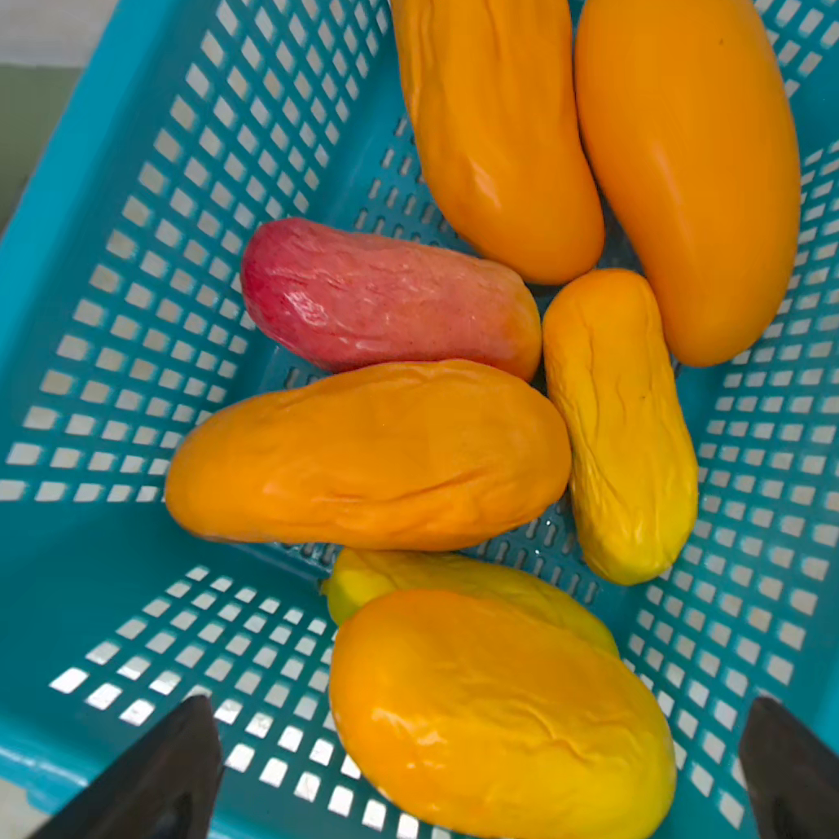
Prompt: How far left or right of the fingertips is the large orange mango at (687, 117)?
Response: 7.1 cm to the right

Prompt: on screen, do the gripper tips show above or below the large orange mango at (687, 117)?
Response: below

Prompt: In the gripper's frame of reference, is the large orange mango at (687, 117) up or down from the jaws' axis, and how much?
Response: 9.2 cm up

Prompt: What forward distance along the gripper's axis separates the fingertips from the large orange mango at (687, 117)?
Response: 16.3 cm

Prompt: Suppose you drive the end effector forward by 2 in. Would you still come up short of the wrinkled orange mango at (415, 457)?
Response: yes

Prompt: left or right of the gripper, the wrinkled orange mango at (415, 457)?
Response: left

